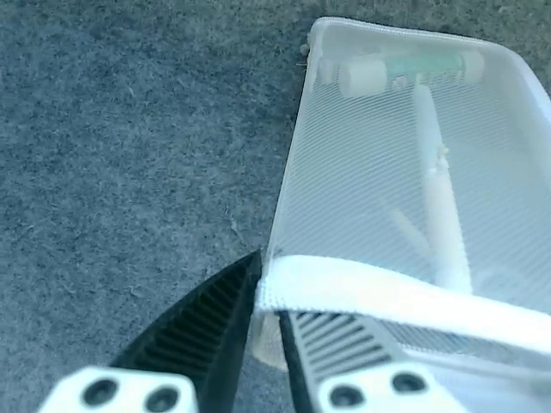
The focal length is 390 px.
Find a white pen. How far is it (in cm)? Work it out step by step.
Position in the image: (439, 198)
Edge pixels: (422, 189), (451, 184)
Span in the image = √((451 - 422)² + (189 - 184)²) = 29 px
Actual span ≈ 1.8 cm
Depth = focal length × actual span / span in the image = 390 × 1.8 / 29 = 24.2 cm
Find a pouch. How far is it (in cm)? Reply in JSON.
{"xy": [379, 164], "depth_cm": 24.1}
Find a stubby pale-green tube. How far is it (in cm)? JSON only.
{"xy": [405, 70], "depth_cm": 24.1}
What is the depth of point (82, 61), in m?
0.26
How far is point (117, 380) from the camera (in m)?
0.08
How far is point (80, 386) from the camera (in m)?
0.08
